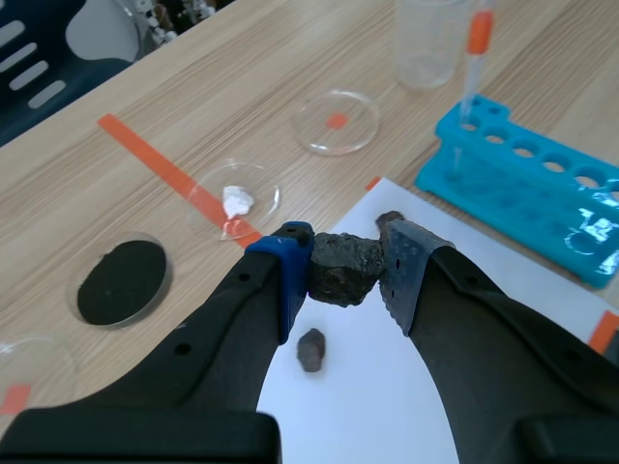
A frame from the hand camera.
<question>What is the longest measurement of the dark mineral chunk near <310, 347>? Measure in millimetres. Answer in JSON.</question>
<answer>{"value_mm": 29}</answer>
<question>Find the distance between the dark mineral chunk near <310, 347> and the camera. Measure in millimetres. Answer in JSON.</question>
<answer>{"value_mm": 257}</answer>
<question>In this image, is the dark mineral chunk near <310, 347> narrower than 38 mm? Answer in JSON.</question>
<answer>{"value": true}</answer>
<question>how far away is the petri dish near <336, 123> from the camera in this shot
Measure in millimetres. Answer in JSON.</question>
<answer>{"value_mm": 399}</answer>
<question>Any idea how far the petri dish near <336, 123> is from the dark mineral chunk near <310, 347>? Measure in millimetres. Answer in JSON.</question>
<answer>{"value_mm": 243}</answer>
